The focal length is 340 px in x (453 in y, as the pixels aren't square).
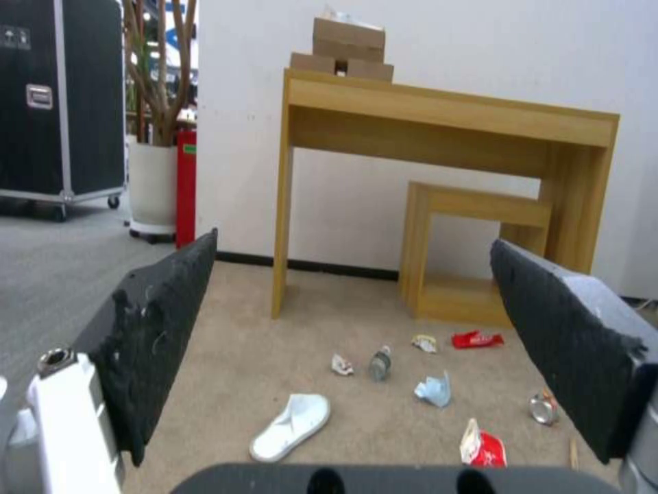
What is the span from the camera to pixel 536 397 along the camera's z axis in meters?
1.040

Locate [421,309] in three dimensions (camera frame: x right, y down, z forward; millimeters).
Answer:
(445, 213, 1598)

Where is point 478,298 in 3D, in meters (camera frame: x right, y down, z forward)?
(0.749, 0.183, 1.654)

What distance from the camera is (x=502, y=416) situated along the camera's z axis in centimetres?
102.8

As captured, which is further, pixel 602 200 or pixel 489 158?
pixel 489 158

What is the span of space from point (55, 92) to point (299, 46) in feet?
5.455

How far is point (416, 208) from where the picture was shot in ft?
5.583

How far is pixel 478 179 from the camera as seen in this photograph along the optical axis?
6.623 feet

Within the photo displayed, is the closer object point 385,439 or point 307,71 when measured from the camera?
point 385,439

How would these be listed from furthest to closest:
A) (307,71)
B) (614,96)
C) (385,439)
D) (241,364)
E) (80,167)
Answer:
(80,167)
(614,96)
(307,71)
(241,364)
(385,439)

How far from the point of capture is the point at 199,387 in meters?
0.994

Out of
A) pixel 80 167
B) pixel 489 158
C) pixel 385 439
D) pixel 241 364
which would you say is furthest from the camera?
pixel 80 167

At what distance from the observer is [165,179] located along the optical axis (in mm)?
2098

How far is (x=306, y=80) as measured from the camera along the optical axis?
130.3cm

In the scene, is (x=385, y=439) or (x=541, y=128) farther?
(x=541, y=128)

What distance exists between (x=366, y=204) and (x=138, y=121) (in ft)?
5.852

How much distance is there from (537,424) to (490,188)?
50.24 inches

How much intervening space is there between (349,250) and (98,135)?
2.084 meters

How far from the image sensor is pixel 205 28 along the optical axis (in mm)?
1816

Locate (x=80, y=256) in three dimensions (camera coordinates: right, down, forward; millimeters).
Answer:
(-1355, 30, 1810)

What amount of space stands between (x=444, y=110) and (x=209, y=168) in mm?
1304

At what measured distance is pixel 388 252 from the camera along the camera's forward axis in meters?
2.037

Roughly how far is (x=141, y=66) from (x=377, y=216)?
5.331 ft
